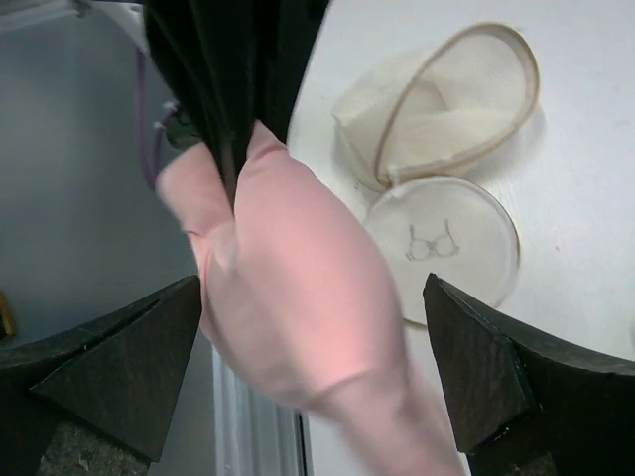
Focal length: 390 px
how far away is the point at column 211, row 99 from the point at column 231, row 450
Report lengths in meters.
Around 0.40 meters, point to point.
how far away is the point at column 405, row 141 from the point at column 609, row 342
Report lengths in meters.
Around 0.28 meters, point to point.
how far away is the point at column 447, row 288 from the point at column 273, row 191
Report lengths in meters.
Around 0.07 meters, point to point.
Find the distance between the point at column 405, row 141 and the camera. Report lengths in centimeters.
I'd say 41 centimeters.
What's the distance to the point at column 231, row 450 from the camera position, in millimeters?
It's roughly 414 millimeters from the lens.
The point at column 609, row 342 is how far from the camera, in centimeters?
It's about 37 centimeters away.
